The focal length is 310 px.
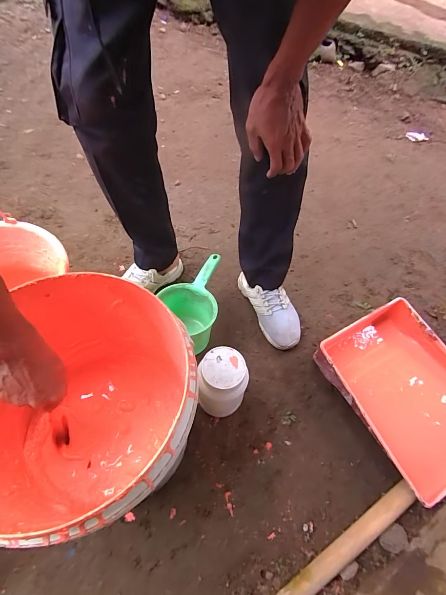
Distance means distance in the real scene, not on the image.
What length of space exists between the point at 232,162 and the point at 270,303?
70.7 centimetres

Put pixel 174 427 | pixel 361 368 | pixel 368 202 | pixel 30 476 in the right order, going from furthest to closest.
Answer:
pixel 368 202, pixel 361 368, pixel 30 476, pixel 174 427

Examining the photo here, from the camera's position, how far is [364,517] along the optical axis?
0.578m

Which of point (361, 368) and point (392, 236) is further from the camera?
point (392, 236)

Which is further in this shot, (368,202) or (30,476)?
(368,202)

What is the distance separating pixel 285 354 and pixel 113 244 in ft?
1.989

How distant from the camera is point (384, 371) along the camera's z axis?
0.726m

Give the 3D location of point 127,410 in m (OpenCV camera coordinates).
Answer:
(-0.177, 0.211, 0.566)

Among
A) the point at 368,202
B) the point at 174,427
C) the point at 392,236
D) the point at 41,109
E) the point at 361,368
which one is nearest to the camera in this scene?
the point at 174,427

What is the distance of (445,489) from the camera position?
0.582 meters

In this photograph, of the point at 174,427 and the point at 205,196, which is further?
the point at 205,196

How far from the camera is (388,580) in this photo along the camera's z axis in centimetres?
51.8

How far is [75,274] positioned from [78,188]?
835mm

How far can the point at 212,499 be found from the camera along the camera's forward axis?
0.582 m

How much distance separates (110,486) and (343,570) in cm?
43.9

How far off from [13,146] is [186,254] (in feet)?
2.600

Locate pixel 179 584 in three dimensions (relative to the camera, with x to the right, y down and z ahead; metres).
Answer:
(-0.075, 0.496, 0.514)

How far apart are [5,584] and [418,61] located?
2496 mm

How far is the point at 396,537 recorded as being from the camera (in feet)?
1.867

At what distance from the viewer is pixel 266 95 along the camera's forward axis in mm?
458

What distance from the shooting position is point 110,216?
101.4 centimetres

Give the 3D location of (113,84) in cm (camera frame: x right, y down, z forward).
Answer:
(-15.6, -30.4, 44.9)

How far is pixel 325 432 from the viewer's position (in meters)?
0.668
